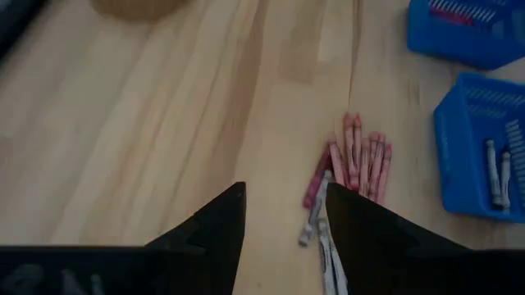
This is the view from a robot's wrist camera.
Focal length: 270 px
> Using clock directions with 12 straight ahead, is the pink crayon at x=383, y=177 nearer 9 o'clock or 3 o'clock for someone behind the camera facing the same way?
3 o'clock
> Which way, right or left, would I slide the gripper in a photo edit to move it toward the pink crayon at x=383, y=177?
right
